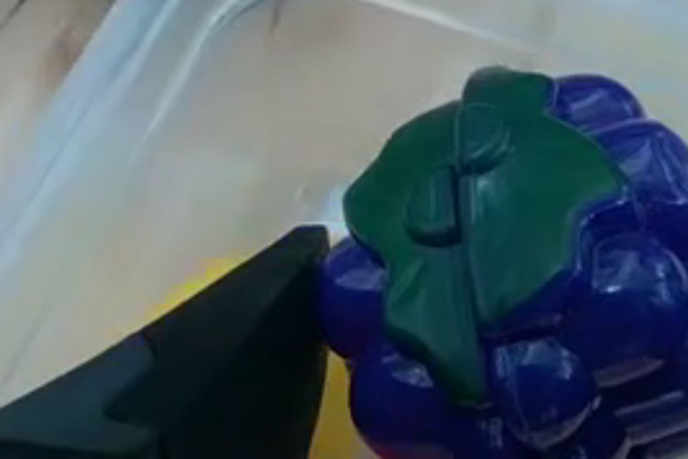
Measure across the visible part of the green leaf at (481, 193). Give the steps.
Physical size ≈ 3.2 cm
Edges: (390, 334), (553, 83)
Size in the image = √((553 - 390)² + (334 - 83)²) = 299 px
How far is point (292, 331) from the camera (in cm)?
8.6
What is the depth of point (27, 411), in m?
0.062
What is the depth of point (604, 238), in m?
0.081
